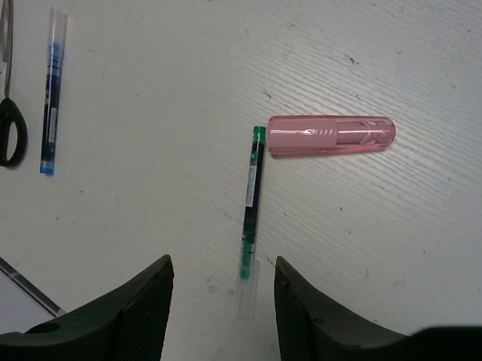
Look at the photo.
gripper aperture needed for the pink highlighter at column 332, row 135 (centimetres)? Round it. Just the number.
3
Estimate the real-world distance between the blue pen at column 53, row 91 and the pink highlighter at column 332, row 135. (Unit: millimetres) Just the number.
242
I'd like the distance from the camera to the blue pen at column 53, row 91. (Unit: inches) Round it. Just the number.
12
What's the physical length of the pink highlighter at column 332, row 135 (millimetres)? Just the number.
86
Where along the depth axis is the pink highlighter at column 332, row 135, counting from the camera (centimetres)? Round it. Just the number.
24
